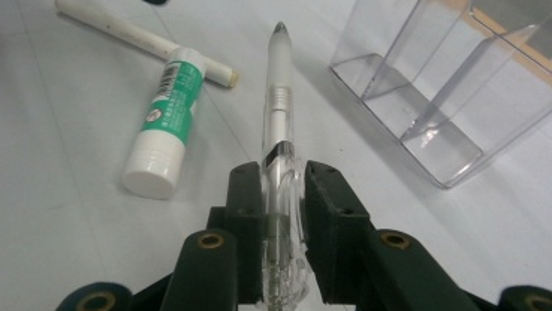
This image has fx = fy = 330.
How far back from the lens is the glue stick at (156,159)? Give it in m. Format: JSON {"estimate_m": 0.154}
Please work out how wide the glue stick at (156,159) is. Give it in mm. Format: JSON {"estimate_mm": 23}
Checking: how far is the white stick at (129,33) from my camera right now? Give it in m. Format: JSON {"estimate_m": 0.227}
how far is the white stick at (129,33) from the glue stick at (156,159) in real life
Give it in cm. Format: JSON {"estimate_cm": 12.4}
